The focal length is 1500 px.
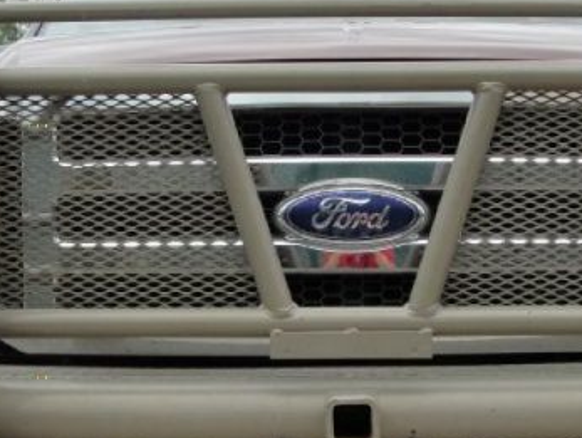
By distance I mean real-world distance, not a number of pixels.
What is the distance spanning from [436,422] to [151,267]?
2.06 ft

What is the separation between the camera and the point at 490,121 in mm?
2782

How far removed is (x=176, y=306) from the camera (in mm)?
2875

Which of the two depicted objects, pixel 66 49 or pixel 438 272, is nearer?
pixel 438 272

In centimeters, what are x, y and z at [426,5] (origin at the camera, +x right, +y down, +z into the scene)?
(26, -40, 282)

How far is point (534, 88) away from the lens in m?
2.79

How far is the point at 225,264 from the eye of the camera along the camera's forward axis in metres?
2.87

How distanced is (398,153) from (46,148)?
0.68 m

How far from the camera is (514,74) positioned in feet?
9.11

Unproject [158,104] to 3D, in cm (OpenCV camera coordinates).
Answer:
(-25, -22, 290)

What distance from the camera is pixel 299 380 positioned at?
2747 millimetres

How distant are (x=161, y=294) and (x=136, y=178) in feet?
0.75

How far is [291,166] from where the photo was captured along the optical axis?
9.41ft

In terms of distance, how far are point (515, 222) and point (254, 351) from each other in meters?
0.56

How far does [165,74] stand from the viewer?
2814 millimetres

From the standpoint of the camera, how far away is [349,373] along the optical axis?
2.77 metres

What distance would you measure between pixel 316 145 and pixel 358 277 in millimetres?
269

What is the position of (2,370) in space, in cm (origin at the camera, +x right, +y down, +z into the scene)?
(-55, 29, 287)

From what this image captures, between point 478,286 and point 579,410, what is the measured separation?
12.3 inches
